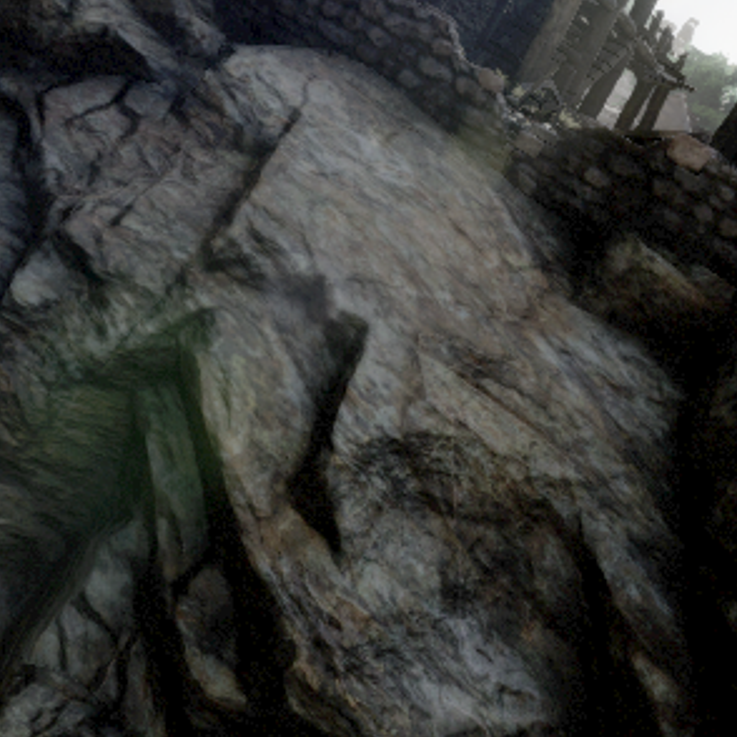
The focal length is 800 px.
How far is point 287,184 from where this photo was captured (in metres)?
5.43

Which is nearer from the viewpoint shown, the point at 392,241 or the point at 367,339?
the point at 367,339

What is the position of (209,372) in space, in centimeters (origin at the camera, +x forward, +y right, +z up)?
(484, -92, 2)

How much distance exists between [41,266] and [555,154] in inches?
151

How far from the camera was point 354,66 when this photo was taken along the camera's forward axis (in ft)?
21.3

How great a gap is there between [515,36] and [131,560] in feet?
45.0

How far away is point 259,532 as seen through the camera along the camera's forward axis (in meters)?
4.40

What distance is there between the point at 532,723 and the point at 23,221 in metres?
4.56

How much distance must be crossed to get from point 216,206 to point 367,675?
3035 millimetres

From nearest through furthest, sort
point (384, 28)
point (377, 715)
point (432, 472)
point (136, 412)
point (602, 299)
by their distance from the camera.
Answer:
point (377, 715) < point (432, 472) < point (136, 412) < point (602, 299) < point (384, 28)

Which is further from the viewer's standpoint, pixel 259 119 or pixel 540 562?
pixel 259 119

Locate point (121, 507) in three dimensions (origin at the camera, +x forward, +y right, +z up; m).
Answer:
(5.38, -1.54, -0.82)

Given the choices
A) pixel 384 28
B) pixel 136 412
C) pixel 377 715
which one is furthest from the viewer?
pixel 384 28

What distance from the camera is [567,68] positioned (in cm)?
1403

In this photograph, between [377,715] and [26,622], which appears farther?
[26,622]

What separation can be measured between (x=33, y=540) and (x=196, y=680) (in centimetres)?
184

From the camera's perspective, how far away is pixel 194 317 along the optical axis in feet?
16.5

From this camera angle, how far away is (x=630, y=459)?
203 inches

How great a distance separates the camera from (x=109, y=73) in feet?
20.7

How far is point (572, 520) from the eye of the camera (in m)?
4.91

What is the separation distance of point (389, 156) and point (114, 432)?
271 cm

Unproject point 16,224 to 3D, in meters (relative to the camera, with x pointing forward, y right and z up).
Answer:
(5.74, -2.50, 1.06)

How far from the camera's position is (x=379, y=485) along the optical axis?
179 inches
